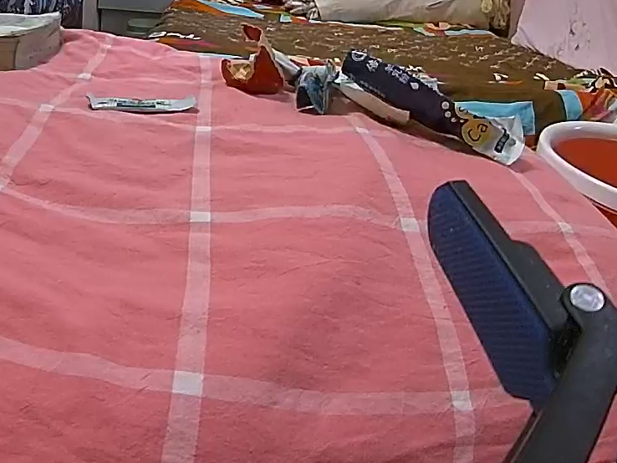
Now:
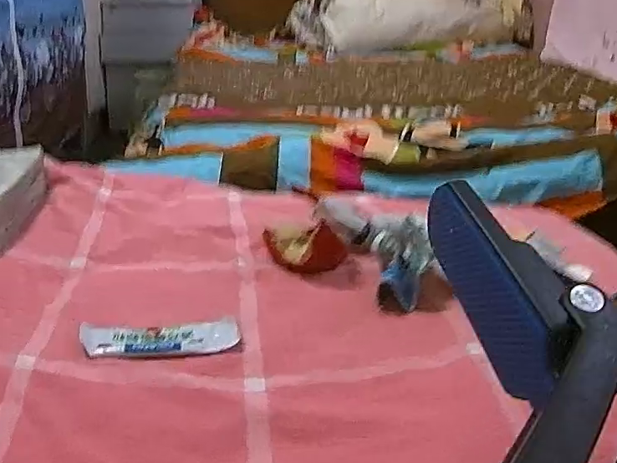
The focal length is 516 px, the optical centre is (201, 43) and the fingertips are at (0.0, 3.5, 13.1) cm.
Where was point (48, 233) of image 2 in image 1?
[64, 62]
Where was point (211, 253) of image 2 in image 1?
[183, 77]
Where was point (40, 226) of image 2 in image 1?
[56, 60]
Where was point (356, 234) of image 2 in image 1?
[292, 74]
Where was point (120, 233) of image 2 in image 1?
[118, 64]
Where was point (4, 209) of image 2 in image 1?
[31, 41]
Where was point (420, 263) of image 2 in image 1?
[329, 81]
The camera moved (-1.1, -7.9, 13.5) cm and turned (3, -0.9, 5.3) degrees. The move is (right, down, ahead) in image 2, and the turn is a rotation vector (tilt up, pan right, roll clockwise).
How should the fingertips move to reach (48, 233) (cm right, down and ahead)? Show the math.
Same point in image 1: (64, 62)
Lens distortion: too large to triangulate
Depth by eye ~ 32.7 cm
Right of the camera ~ -10.5 cm
Down from the camera ~ 13.1 cm
Offset = (right, down, depth) - fingertips = (-10.5, 13.1, 32.7) - (0.0, 3.5, 13.1) = (-10.5, 9.6, 19.6) cm
Between the fingers? no
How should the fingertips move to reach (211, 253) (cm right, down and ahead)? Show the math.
Same point in image 1: (183, 77)
Lens distortion: too large to triangulate
Depth by eye ~ 30.4 cm
Right of the camera ~ 0.6 cm
Down from the camera ~ 13.2 cm
Offset = (right, down, depth) - fingertips = (0.6, 13.2, 30.4) - (0.0, 3.5, 13.1) = (0.6, 9.7, 17.3) cm
Between the fingers? no
